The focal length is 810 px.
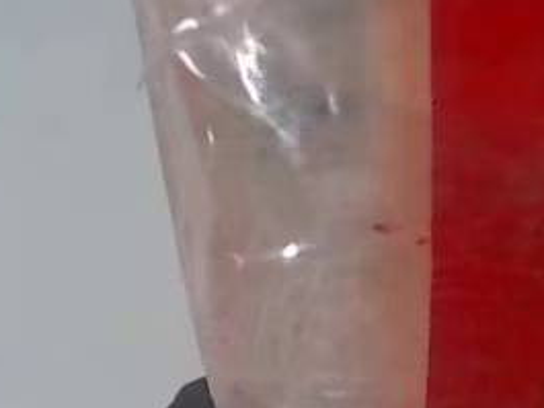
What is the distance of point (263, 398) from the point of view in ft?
0.219

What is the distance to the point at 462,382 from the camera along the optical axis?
0.061 meters

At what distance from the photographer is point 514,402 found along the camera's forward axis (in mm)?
60

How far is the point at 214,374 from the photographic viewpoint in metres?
0.071
